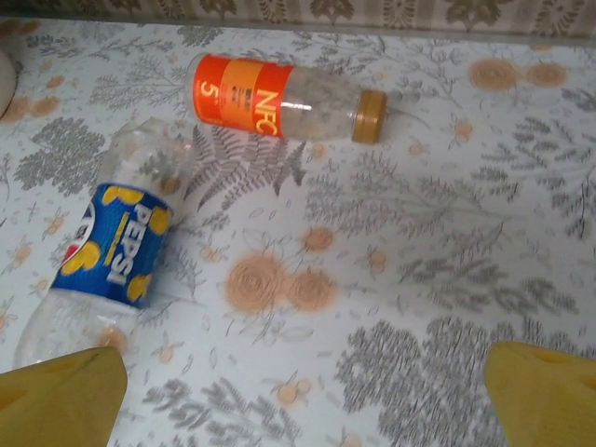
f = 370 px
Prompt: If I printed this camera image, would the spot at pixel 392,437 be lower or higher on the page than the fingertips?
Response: lower

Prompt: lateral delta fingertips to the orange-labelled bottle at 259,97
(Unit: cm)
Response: left: 3.1 cm

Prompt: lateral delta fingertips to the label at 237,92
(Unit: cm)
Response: left: 4.8 cm

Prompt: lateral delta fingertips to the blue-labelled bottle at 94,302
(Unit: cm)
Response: left: 13.0 cm

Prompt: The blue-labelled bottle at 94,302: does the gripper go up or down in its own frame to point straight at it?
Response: down

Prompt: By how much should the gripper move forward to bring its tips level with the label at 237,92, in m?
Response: 0.224 m

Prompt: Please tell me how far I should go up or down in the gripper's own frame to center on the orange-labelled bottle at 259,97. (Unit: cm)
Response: up: 4.2 cm

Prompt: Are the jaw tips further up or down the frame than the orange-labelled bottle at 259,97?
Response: down

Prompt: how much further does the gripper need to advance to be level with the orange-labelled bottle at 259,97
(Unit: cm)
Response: 21.8 cm

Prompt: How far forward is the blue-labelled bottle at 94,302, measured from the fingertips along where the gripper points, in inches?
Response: 4.6 in

